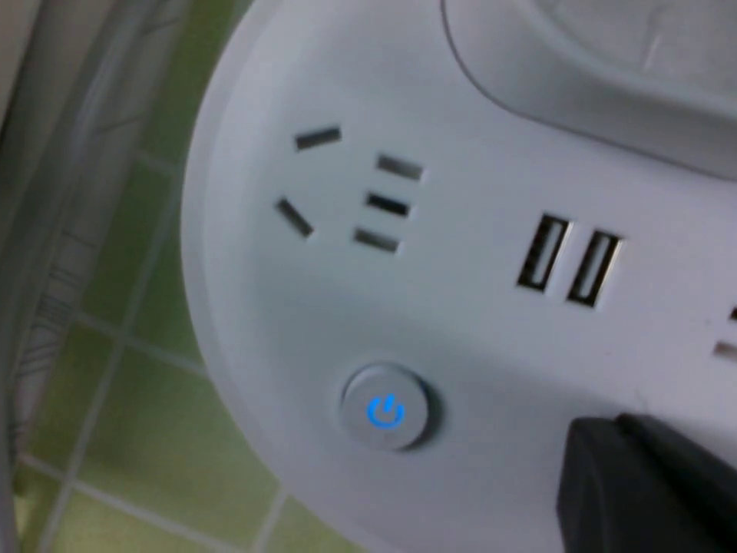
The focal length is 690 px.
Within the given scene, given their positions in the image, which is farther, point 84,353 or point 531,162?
point 84,353

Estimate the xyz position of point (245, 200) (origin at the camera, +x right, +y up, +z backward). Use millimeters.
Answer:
(-21, 13, -117)

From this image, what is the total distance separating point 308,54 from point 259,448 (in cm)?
7.1

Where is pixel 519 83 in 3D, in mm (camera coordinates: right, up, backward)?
(23, 30, -109)

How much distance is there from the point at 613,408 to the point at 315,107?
0.072 metres

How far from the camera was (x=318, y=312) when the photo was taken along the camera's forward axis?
12.0cm

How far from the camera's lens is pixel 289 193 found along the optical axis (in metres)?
0.116

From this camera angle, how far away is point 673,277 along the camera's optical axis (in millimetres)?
115

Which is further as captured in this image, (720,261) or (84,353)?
(84,353)

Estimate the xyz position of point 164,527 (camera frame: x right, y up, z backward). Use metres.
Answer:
(-0.048, -0.059, -0.164)

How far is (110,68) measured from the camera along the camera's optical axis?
13.9 cm

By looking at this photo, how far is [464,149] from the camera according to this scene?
0.369 feet

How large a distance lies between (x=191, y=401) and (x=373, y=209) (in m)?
0.070

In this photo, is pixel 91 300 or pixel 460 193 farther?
pixel 91 300

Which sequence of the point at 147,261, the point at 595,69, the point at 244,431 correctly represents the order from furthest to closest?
the point at 147,261, the point at 244,431, the point at 595,69

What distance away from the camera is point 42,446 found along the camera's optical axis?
161mm

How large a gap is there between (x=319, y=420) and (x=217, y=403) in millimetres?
42

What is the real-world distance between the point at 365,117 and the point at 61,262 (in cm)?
7.7

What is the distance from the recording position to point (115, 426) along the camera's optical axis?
159 mm

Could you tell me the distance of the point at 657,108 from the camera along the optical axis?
0.106 m

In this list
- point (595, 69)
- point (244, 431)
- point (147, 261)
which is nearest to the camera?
point (595, 69)

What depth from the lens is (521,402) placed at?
121mm

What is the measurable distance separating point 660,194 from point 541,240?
0.77 inches
